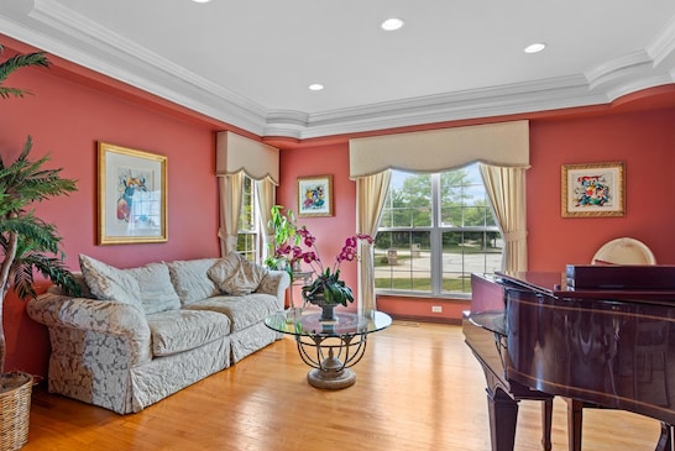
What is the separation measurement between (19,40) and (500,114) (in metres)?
4.63

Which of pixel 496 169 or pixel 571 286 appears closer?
pixel 571 286

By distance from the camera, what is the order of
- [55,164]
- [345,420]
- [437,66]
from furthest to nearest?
[437,66]
[55,164]
[345,420]

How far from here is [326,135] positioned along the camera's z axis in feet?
17.6

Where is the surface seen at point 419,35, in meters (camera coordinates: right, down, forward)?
(0.65, -1.53, 3.11)

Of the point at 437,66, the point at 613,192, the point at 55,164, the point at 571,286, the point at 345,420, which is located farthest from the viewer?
the point at 613,192

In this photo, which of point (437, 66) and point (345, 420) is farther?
point (437, 66)

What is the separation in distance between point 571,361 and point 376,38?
2.76 meters

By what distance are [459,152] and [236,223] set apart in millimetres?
3027

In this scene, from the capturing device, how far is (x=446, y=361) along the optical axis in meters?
3.58

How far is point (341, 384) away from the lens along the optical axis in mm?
2945

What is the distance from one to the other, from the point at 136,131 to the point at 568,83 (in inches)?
179

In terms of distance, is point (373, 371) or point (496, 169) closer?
point (373, 371)

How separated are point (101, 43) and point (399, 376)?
3693 millimetres

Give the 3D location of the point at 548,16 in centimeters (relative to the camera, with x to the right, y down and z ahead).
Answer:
(155, -154, 291)

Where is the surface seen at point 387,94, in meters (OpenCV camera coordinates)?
(0.57, -1.53, 4.46)

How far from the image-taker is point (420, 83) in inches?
163

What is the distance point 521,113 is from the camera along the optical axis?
450 centimetres

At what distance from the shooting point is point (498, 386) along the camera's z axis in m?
1.60

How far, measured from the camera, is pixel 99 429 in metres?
2.25

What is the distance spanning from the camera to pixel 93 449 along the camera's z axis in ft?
6.66

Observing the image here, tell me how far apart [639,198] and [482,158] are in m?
1.68

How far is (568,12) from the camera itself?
2.88m
